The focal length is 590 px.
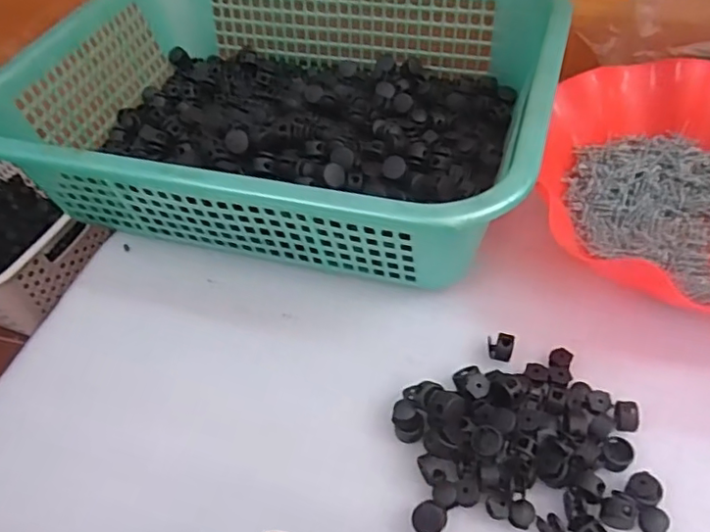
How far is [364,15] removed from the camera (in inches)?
21.38

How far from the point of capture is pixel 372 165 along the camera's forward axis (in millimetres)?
416

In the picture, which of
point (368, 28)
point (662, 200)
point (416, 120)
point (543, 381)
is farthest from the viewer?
point (368, 28)

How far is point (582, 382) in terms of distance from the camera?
33.9cm

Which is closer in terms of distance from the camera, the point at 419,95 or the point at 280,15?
the point at 419,95

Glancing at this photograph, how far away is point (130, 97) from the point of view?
554 mm

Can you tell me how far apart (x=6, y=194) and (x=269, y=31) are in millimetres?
442

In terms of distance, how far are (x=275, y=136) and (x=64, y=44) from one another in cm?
20.9

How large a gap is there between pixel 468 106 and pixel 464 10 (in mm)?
85

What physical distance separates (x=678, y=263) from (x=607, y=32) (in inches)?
8.72

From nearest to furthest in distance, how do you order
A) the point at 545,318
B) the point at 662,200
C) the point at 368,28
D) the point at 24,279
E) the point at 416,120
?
the point at 545,318
the point at 662,200
the point at 416,120
the point at 368,28
the point at 24,279

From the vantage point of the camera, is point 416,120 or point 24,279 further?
point 24,279

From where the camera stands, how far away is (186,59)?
1.961 ft

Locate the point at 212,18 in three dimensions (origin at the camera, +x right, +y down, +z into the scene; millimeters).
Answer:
(-137, -239, 593)

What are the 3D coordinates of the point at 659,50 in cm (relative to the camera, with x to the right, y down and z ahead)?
(23.1, -16.3, 45.1)

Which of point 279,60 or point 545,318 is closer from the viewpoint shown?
point 545,318

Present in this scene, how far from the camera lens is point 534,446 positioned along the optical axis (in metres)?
0.311

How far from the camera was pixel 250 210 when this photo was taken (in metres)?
0.374

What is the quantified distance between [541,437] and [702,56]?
1.088 feet

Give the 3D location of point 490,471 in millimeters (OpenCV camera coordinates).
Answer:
(71, 107, 301)

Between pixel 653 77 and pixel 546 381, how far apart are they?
0.849 feet

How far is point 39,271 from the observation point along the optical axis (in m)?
0.640

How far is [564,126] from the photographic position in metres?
0.448
